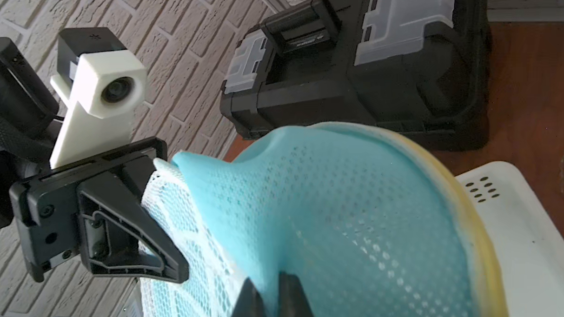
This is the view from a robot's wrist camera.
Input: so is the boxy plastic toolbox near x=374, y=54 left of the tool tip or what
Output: No.
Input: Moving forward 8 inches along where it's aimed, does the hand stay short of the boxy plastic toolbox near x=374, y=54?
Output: Yes.
